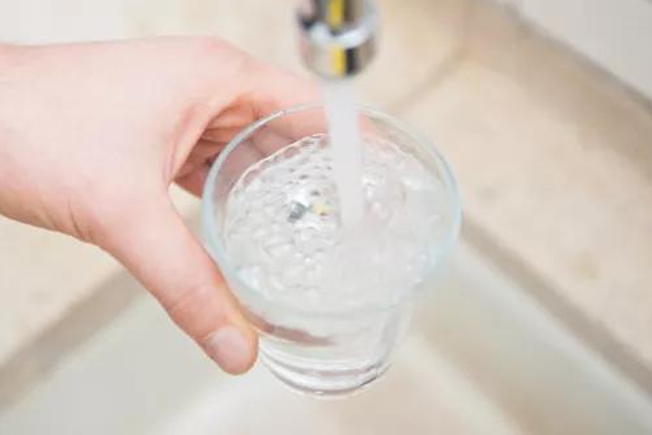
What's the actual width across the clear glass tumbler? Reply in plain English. I'd put it at 80 millimeters.
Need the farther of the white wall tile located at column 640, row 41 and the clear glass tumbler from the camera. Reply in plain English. The white wall tile.
